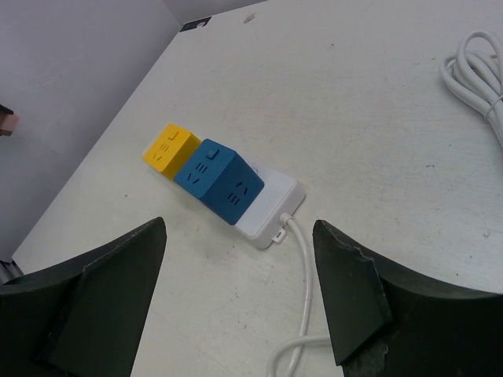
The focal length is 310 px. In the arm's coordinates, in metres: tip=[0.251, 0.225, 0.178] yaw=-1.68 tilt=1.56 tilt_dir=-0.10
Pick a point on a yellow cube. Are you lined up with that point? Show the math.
Yellow cube: at (174, 147)
Spot straight below the gripper: (339, 314)
Error right in the image ≈ -0.133 m
Error up in the image ≈ 0.182 m
Image right, in the arm's axes = (cos(yaw), sin(yaw)) = (cos(-1.68), sin(-1.68)) = (-0.109, -0.994)
Image up, in the arm's axes = (-sin(yaw), cos(yaw)) = (0.994, -0.109)
Move = error right · image right + error up · image up = -0.133 · (-0.109, -0.994) + 0.182 · (0.994, -0.109) = (0.195, 0.112) m
Target = tip + move = (0.251, 0.225) + (0.195, 0.112) = (0.446, 0.337) m
Length of the move = √(0.195² + 0.112²) = 0.225 m
Lined up (within 0.02 m)? 0.225 ≥ 0.02, so no
